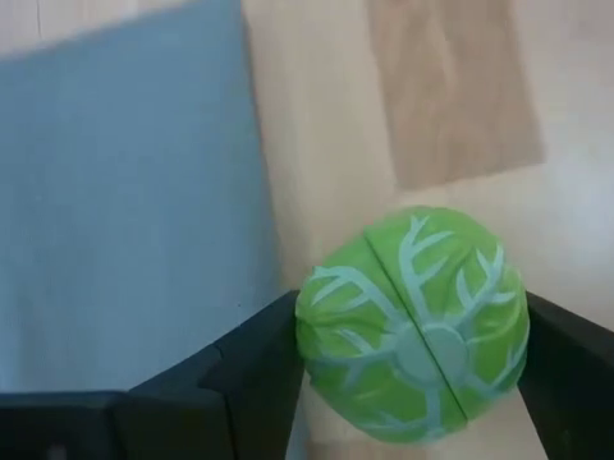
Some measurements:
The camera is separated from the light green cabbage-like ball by 78 millimetres.
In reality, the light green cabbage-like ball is 47 millimetres wide.
